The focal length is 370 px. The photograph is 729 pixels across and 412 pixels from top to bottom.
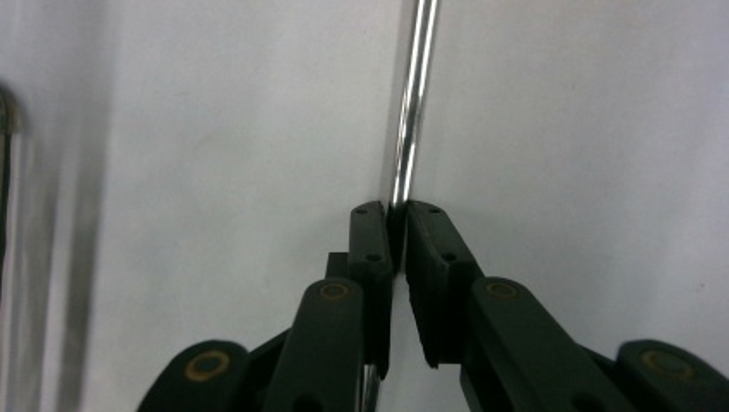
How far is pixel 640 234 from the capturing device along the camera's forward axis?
0.11 meters

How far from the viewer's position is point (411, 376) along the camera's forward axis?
0.381 feet

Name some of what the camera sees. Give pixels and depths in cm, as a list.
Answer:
- shiny rod (413,110): 10.4 cm

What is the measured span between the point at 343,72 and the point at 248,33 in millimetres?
28

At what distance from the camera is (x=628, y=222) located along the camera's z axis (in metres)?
0.11

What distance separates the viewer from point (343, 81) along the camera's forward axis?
103mm

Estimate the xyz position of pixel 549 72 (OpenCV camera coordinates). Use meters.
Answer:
(0.051, -0.037, 0.102)

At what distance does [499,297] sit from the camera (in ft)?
0.21

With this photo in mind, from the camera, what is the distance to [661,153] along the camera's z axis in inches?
4.13

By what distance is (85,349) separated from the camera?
0.12 m

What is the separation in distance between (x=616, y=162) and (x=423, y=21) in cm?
6.7

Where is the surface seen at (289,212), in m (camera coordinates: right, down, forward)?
(-0.022, 0.002, 0.109)

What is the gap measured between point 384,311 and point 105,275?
0.298ft

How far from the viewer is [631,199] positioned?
107mm

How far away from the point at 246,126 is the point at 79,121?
0.156 ft
